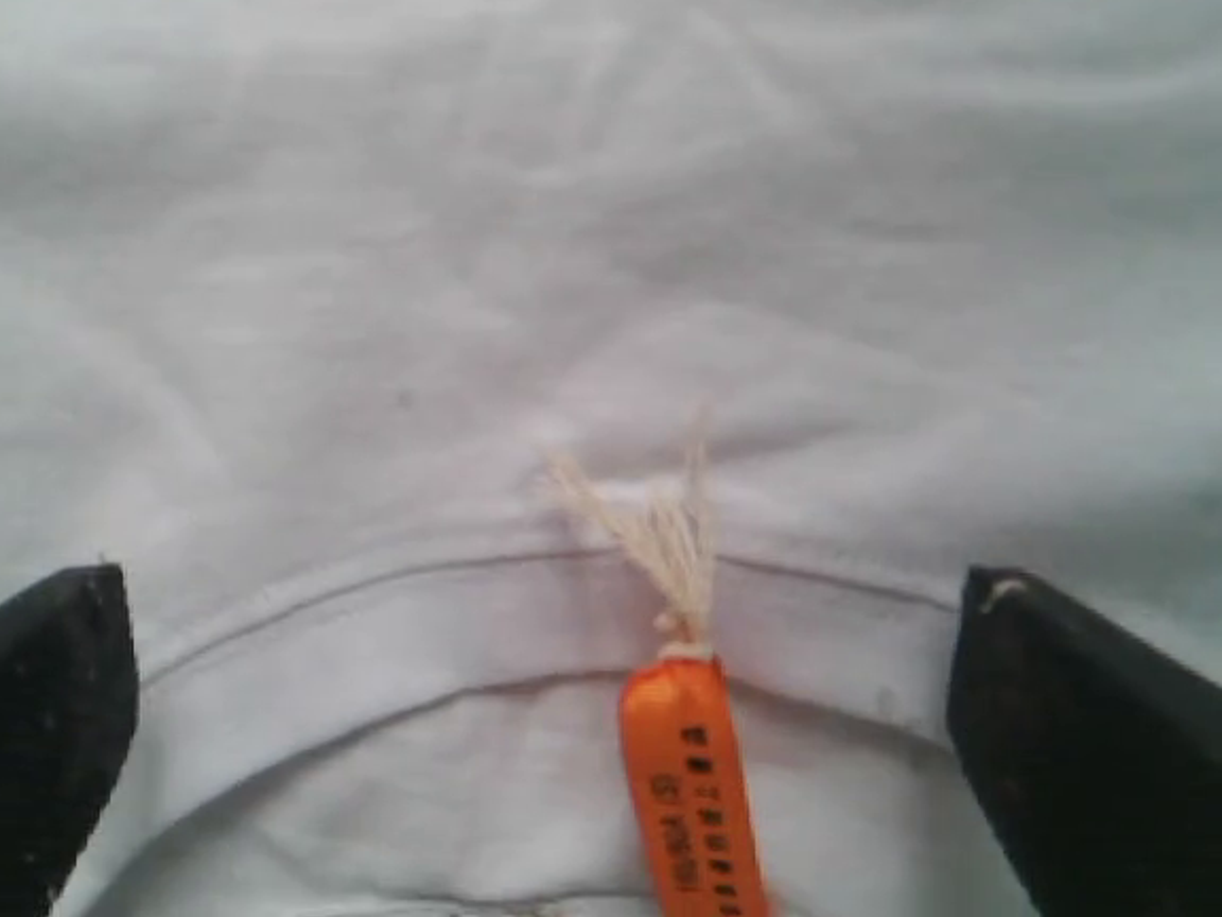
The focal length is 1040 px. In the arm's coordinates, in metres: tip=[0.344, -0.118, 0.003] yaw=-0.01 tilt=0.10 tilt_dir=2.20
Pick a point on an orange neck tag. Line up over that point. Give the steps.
Orange neck tag: pixel (688, 792)
Spot straight below the gripper: (560, 559)
Gap right in the image ≈ 0.015 m
Gap up in the image ≈ -0.018 m
Image right, in the arm's axes = (cos(yaw), sin(yaw)) = (cos(-0.01), sin(-0.01)) = (1.000, -0.010)
Image up, in the arm's axes = (-sin(yaw), cos(yaw)) = (0.010, 1.000)
Move = gap right · image right + gap up · image up = 0.015 · (1.000, -0.010) + (-0.018) · (0.010, 1.000) = (0.015, -0.018) m
Target = tip + move = (0.344, -0.118) + (0.015, -0.018) = (0.359, -0.136) m
Distance to move = √(0.015² + (-0.018)²) = 0.023 m
Lined up before the move (within 0.02 m)? 0.023 ≥ 0.02, so no
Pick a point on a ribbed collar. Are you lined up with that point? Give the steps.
Ribbed collar: pixel (393, 635)
Spot straight below the gripper: (560, 559)
Gap right in the image ≈ -0.023 m
Gap up in the image ≈ -0.012 m
Image right, in the arm's axes = (cos(yaw), sin(yaw)) = (cos(-0.01), sin(-0.01)) = (1.000, -0.010)
Image up, in the arm's axes = (-sin(yaw), cos(yaw)) = (0.010, 1.000)
Move = gap right · image right + gap up · image up = -0.023 · (1.000, -0.010) + (-0.012) · (0.010, 1.000) = (-0.023, -0.012) m
Target = tip + move = (0.344, -0.118) + (-0.023, -0.012) = (0.321, -0.130) m
Distance to move = √((-0.023)² + (-0.012)²) = 0.026 m
Lined up (within 0.02 m)? 0.026 ≥ 0.02, so no
